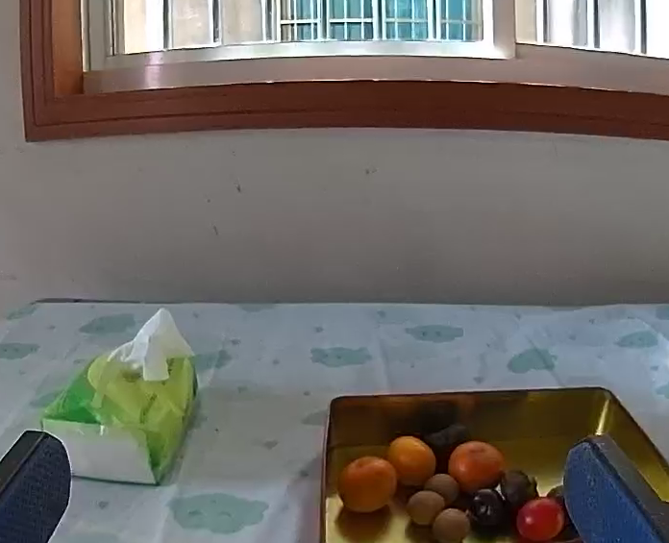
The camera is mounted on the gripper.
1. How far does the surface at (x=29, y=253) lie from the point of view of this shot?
0.937 m.
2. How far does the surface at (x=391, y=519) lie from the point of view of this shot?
0.385 m.
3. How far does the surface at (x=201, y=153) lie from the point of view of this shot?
0.854 m.
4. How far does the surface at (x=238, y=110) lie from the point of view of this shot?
0.819 m.
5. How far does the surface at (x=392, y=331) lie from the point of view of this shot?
0.686 m.
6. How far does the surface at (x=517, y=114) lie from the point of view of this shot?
0.777 m.
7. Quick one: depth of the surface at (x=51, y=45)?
0.817 m.
